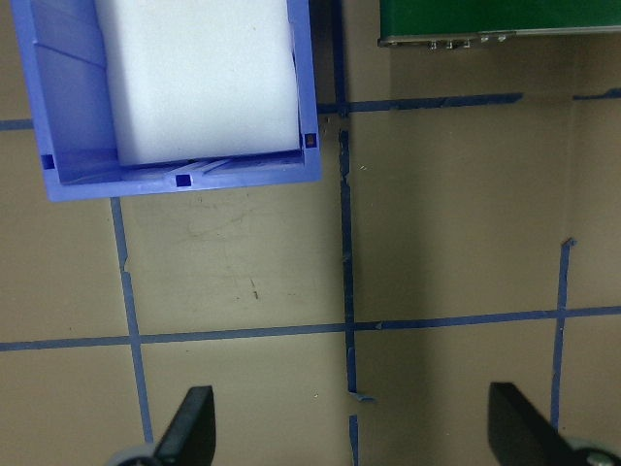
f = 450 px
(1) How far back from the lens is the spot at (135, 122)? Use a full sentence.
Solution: From the lens, the spot at (135, 122) is about 43.2 centimetres away.
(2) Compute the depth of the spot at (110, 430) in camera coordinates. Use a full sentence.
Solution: Measured from the camera, the spot at (110, 430) is 53.2 centimetres away.
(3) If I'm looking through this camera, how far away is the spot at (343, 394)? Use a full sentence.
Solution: Looking through the camera, the spot at (343, 394) is about 52.5 centimetres away.
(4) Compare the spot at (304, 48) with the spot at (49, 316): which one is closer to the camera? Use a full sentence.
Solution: When the spot at (304, 48) and the spot at (49, 316) are compared by distance to the camera, the closer is the spot at (304, 48).
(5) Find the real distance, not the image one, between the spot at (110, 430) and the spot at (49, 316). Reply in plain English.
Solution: Straight-line distance, the spot at (110, 430) to the spot at (49, 316): 15.5 centimetres.
